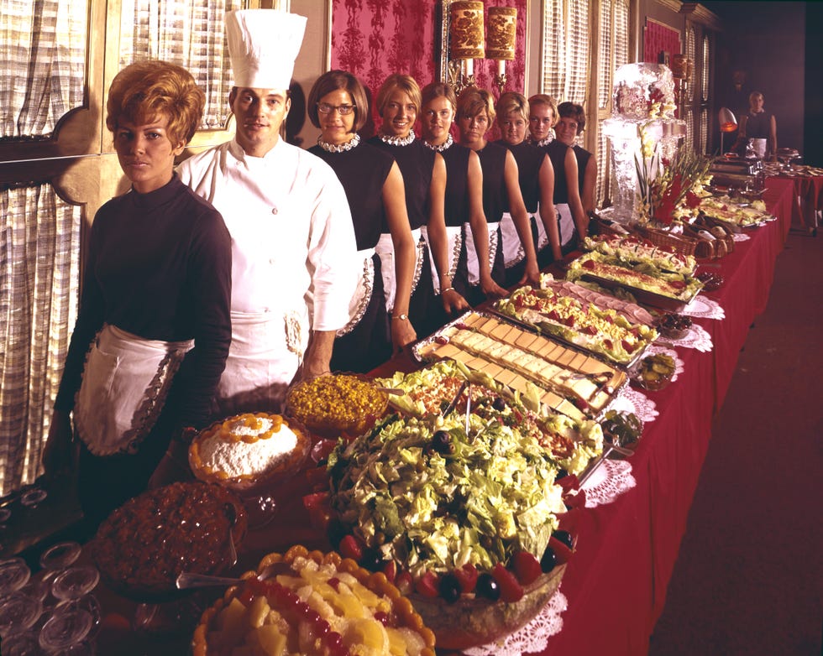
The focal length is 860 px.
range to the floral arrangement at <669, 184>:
406.9 cm
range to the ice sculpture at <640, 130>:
415.8 cm
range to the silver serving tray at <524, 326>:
262.0 cm
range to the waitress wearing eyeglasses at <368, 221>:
269.9 cm
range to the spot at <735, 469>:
328.5 cm
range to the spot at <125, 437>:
210.1 cm
